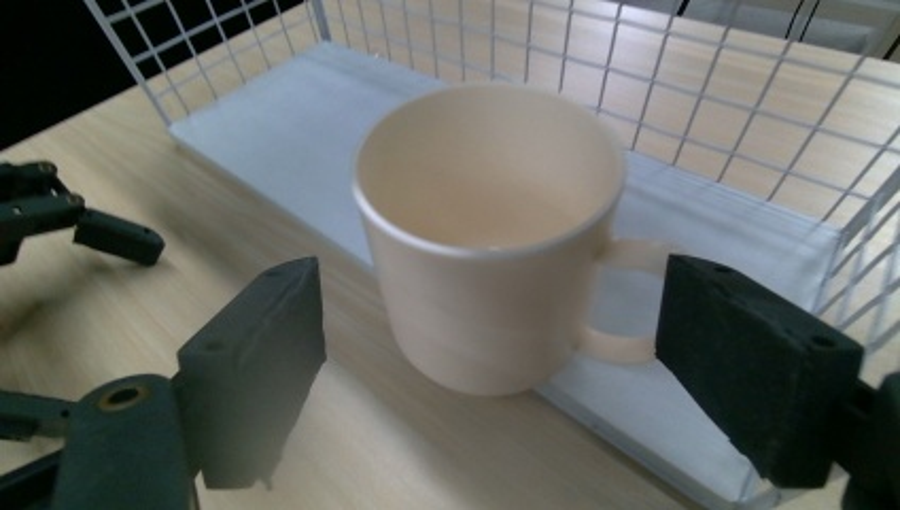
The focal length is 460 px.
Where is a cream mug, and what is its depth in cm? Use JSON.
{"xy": [489, 183], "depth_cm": 18.7}
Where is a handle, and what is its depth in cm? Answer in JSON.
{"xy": [629, 253], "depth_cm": 13.3}
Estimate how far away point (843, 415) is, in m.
0.065
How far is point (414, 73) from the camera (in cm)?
35.2
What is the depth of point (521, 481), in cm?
17.8
